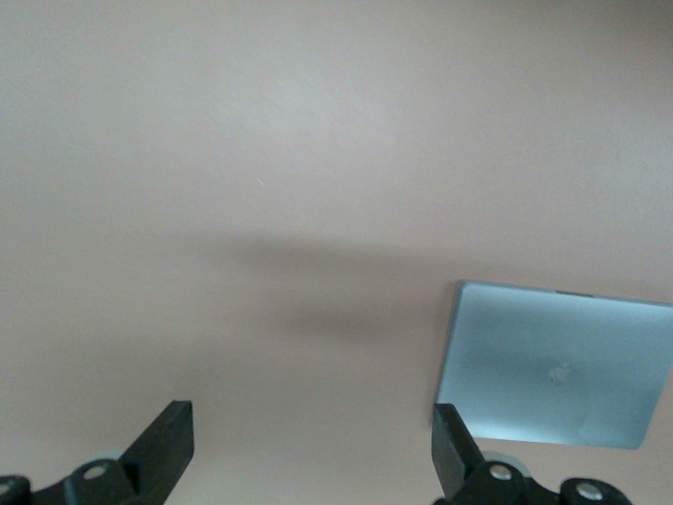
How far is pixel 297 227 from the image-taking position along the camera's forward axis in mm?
474

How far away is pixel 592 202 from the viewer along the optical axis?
492 millimetres

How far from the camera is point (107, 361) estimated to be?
49.0 cm

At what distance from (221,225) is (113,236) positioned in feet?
0.404

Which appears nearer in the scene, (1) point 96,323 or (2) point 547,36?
(2) point 547,36

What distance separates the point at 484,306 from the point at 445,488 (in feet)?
1.300

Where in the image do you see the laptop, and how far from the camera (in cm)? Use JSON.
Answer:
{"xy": [558, 362], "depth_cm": 52.6}

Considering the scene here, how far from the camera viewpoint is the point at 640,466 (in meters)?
0.573

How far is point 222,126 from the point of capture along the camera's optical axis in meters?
0.445

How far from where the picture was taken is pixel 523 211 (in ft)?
1.603

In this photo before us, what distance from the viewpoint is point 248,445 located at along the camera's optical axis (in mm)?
526

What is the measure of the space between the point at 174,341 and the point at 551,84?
1.751 feet

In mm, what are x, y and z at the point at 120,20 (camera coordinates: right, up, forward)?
(-227, 244, 417)

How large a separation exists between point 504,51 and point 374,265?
28.0 cm

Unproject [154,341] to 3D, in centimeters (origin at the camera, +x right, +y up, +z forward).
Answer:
(-22.4, -10.2, 49.0)

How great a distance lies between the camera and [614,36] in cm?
45.3

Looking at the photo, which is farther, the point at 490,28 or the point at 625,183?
the point at 625,183
